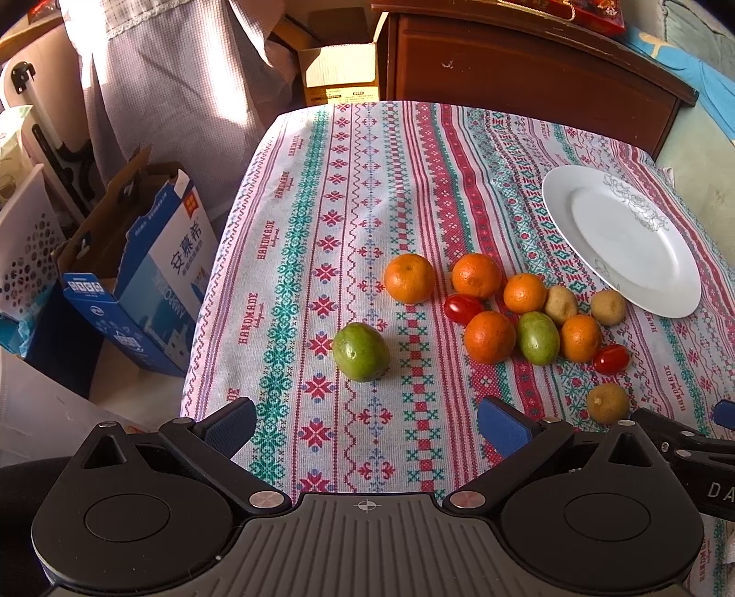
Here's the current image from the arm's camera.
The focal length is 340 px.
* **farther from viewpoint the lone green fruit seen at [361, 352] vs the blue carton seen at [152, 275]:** The blue carton.
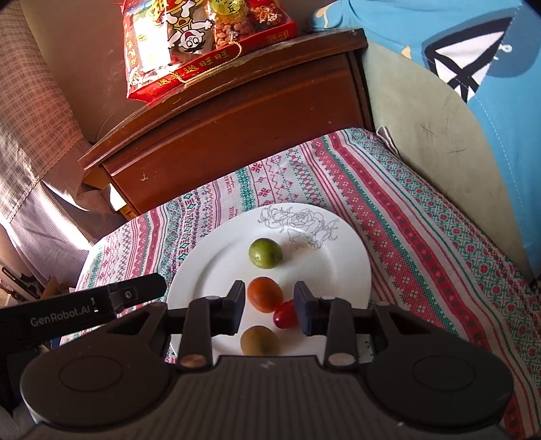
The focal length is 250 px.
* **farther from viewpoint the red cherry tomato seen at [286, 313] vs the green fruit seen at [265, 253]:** The green fruit.
